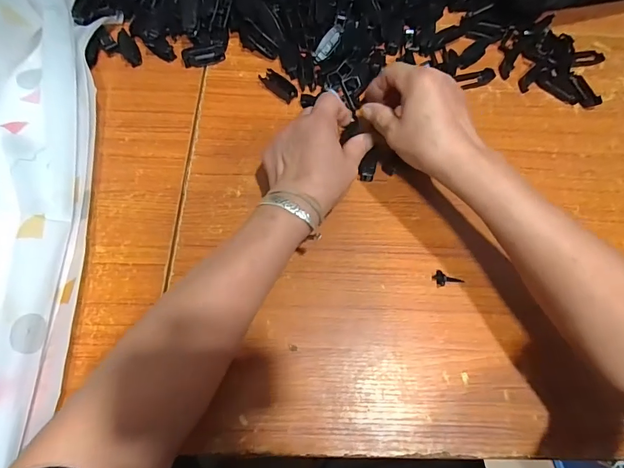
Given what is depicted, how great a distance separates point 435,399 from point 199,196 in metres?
0.300

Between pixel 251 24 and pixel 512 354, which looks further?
pixel 251 24

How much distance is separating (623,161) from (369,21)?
1.127 ft

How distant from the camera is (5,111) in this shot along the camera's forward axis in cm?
41.7

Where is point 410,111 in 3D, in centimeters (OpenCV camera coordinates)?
(8.2, -10.2, 31.7)

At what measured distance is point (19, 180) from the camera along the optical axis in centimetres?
37.5

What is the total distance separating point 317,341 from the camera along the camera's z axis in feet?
1.159

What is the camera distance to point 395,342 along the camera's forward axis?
0.354m

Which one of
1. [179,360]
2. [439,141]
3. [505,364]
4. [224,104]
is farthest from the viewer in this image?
[224,104]

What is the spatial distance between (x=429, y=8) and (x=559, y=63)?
177 millimetres

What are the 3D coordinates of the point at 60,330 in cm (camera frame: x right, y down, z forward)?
(-23.0, 8.8, 35.7)

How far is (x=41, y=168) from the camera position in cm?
39.1

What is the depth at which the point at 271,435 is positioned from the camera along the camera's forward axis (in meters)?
0.322

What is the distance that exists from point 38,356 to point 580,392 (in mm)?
477

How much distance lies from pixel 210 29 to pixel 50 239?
287 mm

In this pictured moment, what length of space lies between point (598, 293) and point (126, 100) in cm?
49.0

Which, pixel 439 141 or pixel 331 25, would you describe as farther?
pixel 331 25

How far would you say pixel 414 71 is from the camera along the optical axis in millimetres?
319

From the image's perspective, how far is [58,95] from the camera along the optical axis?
0.425 meters

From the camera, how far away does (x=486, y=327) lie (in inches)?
14.11

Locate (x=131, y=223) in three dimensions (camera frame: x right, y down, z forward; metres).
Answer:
(-0.182, -0.010, 0.391)

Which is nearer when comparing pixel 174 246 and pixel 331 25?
pixel 174 246

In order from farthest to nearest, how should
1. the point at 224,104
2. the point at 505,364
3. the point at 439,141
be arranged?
the point at 224,104, the point at 505,364, the point at 439,141
